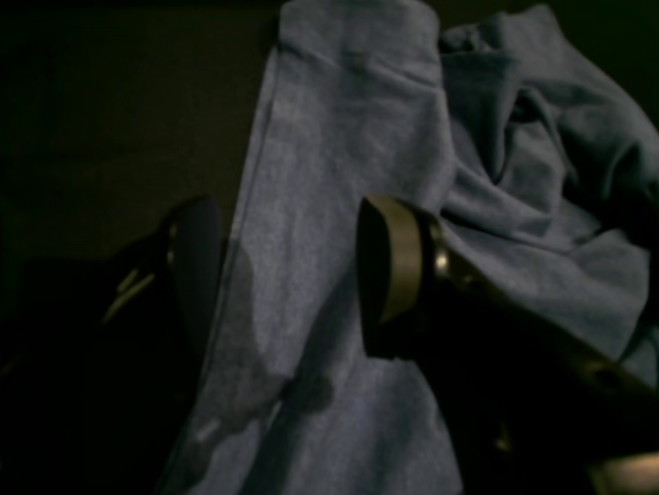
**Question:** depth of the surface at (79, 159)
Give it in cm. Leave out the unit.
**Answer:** 21.1

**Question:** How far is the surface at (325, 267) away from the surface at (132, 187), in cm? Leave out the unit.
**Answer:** 12.4

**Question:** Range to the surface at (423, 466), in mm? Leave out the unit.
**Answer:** 198

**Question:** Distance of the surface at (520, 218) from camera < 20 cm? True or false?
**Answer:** False

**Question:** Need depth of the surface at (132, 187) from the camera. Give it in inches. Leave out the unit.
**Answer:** 8.4

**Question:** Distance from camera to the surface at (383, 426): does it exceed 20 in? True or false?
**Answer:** False

